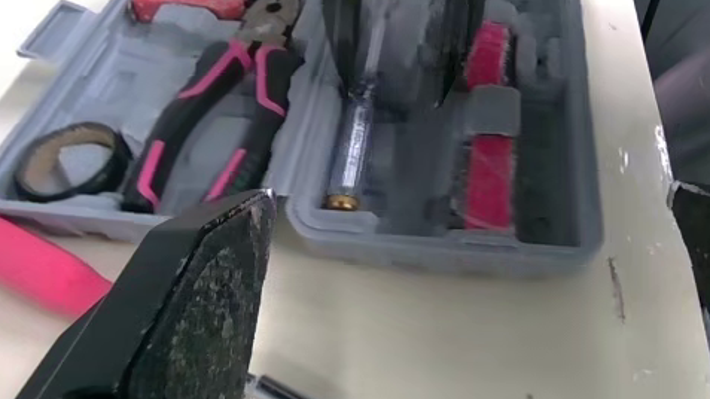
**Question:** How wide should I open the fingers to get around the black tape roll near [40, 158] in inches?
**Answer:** 1.8 in

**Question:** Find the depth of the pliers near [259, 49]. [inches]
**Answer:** 10.6 in

